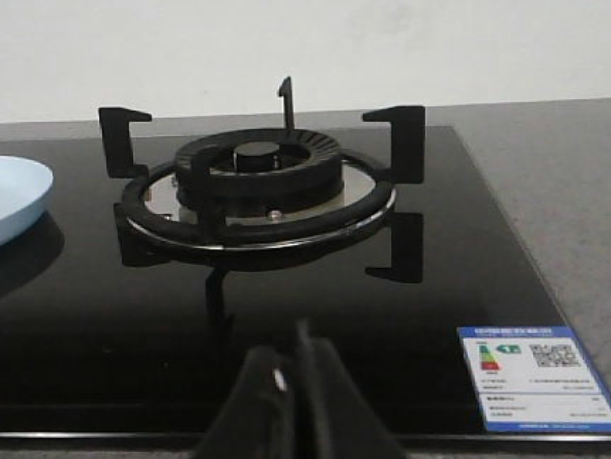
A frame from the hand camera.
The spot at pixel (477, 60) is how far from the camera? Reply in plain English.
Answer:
The distance between the lens and the spot at pixel (477, 60) is 696 millimetres.
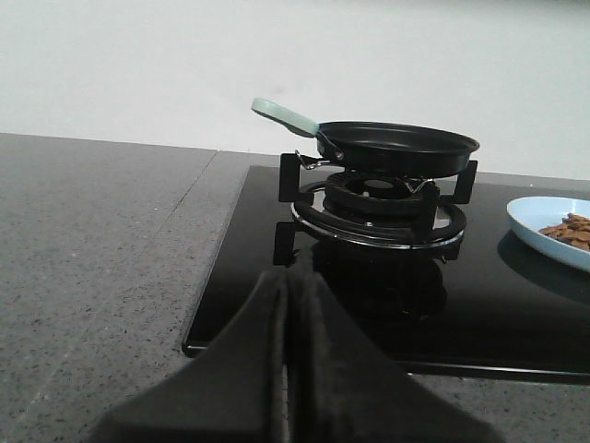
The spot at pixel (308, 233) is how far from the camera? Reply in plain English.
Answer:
The distance between the lens and the spot at pixel (308, 233) is 418 millimetres.
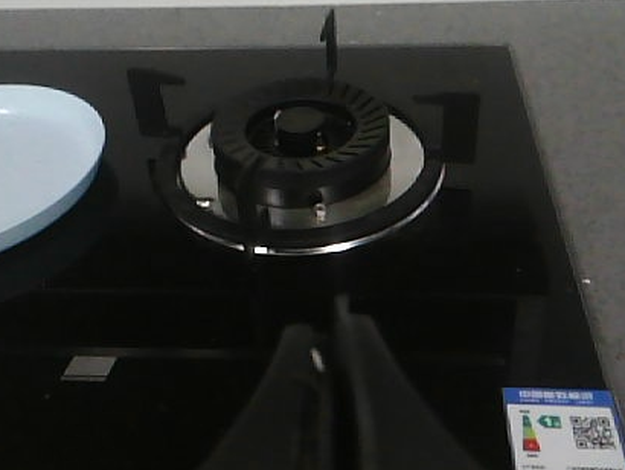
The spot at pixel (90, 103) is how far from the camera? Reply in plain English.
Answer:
The distance between the lens and the spot at pixel (90, 103) is 550 millimetres.
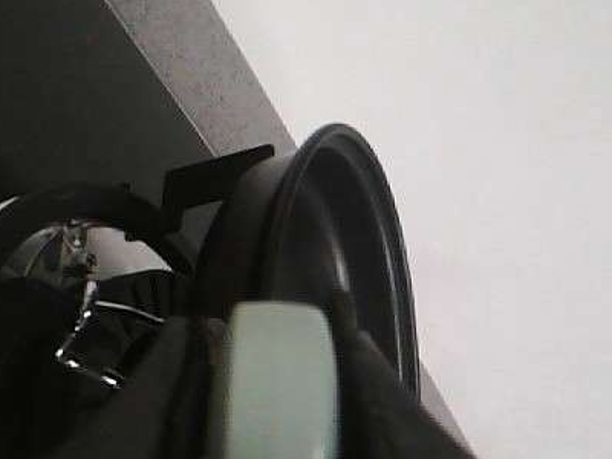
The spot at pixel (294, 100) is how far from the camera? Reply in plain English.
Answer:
The distance between the lens and the spot at pixel (294, 100) is 475 millimetres.
